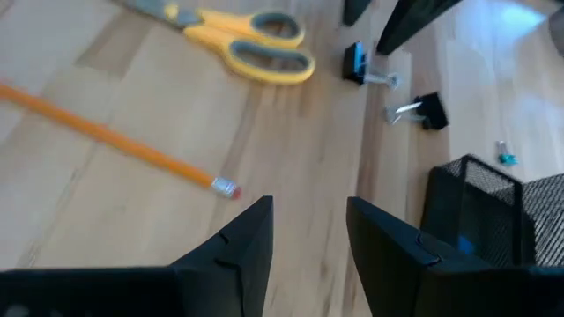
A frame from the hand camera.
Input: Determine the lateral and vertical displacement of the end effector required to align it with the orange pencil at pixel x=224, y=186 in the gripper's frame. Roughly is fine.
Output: Left 52mm / down 26mm.
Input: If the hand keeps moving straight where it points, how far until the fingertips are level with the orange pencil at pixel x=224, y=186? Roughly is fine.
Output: Approx. 71mm.
